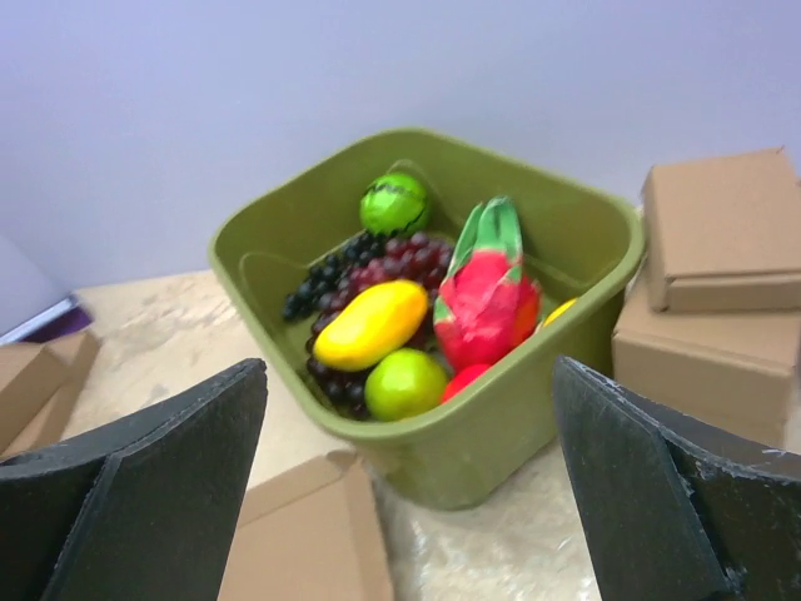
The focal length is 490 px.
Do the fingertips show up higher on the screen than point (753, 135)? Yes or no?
No.
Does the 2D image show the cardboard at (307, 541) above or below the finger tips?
Below.
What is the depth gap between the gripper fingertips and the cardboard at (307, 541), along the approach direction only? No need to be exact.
Approx. 3 centimeters.
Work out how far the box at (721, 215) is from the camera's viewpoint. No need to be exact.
Approx. 31 centimeters.
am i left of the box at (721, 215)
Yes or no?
Yes.
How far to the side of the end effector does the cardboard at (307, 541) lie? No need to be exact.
Left: 9 centimeters.
